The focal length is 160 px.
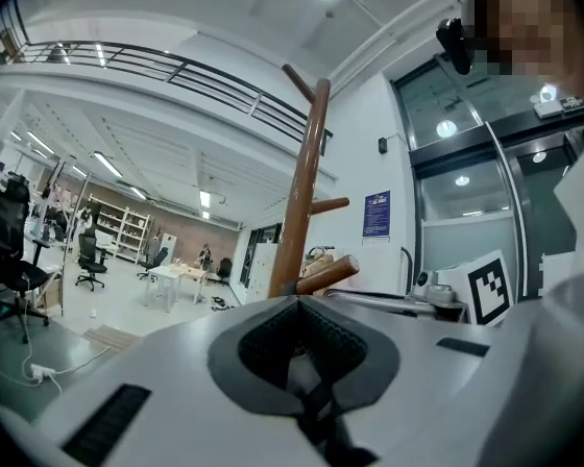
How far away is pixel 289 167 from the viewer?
1.898 m

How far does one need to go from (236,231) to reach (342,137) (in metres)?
5.662

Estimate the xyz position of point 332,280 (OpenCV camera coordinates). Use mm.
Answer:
(35, 42, 133)

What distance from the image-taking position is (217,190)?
11.476 feet

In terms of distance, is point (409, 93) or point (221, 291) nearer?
point (409, 93)

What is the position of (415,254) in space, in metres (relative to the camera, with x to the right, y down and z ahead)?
(1.175, 0.225, 1.271)

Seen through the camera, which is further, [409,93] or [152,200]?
[152,200]

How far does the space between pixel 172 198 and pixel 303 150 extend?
631.9 cm

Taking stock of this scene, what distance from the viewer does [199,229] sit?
5.849 m

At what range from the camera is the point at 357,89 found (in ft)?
6.953

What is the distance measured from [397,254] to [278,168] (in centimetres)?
158.3

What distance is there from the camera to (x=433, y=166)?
127.5 centimetres

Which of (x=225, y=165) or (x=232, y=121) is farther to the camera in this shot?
(x=225, y=165)

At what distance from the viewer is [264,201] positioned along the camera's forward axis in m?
3.765

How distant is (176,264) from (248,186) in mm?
3092

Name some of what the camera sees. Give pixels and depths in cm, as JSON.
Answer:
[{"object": "pole", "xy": [303, 195], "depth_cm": 20.3}]

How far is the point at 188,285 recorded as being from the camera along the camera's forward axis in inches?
185.39

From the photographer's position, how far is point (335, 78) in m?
2.209
